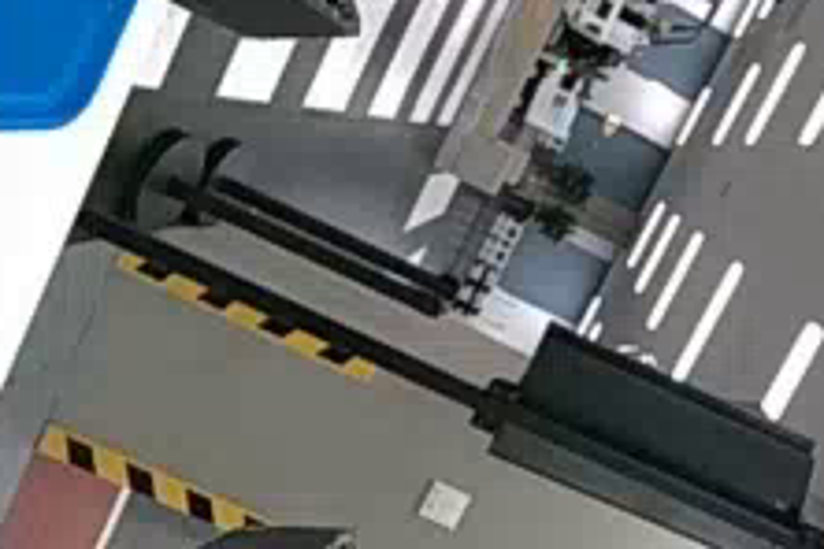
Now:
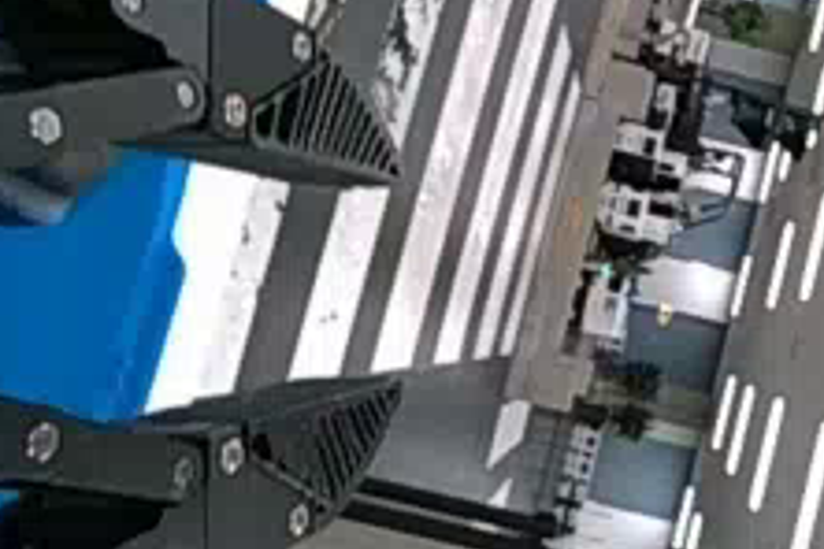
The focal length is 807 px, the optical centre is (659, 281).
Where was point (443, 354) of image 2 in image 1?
[379, 107]
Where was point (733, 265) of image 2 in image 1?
[690, 92]
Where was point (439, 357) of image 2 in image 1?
[375, 110]
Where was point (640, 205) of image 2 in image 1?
[611, 8]
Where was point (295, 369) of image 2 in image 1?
[224, 84]
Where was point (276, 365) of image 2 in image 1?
[206, 75]
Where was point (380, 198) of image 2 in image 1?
out of view
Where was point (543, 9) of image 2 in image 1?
out of view
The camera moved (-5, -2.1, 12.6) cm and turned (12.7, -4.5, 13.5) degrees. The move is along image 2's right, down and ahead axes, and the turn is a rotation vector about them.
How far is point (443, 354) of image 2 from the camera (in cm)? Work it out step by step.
In image 1: (379, 107)
Lens distortion: small
Corrected for the turn = (379, 107) rotated by (-12.7, 4.5, -13.5) degrees = (440, 349)
Disparity in y = 349 - 354 = -5 px, too small to triangulate
Depth ≈ 401.9 cm
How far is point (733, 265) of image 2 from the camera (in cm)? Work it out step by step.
In image 1: (690, 92)
Lens distortion: small
Corrected for the turn = (690, 92) rotated by (-12.7, 4.5, -13.5) degrees = (728, 263)
Disparity in x = 728 - 733 = -5 px, too small to triangulate
Depth ≈ 1210.1 cm
